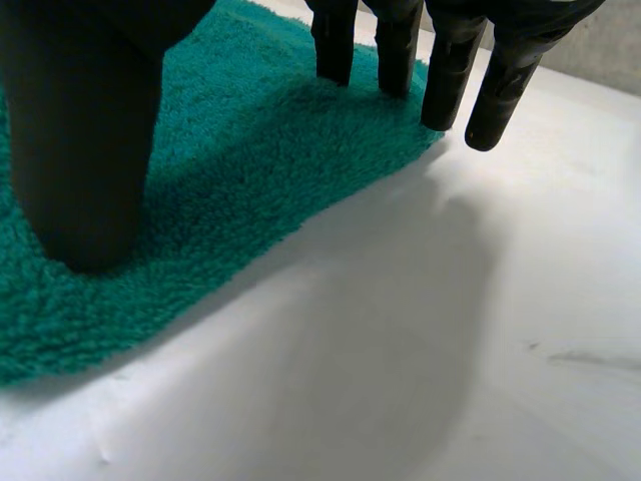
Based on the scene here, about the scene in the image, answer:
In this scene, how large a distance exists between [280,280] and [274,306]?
0.011 meters

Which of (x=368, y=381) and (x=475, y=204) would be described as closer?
(x=368, y=381)

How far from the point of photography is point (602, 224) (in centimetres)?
18.8

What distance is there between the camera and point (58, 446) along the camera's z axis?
0.264 ft

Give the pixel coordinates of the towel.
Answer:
[251,150]

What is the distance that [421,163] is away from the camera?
0.675ft

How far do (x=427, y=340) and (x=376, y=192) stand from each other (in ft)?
0.255

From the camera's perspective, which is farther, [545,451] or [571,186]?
[571,186]

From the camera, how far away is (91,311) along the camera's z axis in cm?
8.5

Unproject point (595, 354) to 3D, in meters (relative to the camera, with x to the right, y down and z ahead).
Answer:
(0.088, 0.037, 0.123)

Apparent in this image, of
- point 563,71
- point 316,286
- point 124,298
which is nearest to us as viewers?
point 124,298

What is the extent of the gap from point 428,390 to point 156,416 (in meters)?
0.067

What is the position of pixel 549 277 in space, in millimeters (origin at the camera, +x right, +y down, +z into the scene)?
(89, 15, 150)

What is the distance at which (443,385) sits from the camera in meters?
0.106

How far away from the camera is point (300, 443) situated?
0.289 feet

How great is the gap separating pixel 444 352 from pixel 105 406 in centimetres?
8.9

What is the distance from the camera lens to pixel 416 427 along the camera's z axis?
0.313ft

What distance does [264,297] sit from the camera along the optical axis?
0.120m
